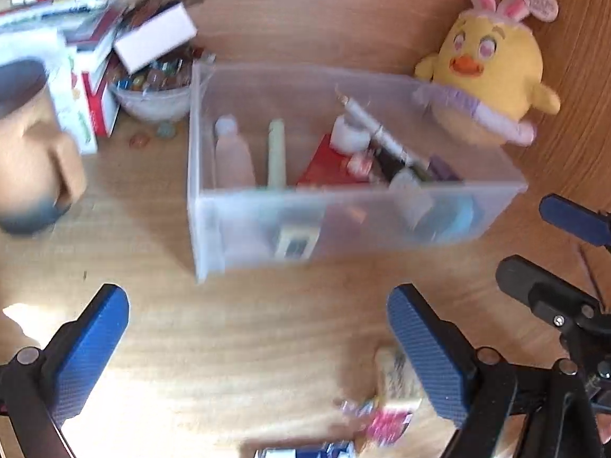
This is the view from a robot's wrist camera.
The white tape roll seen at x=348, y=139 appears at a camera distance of 29.4 centimeters.
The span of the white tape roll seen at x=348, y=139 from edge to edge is 3.7 centimeters.
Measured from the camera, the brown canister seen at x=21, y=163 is 17.0 centimeters away.
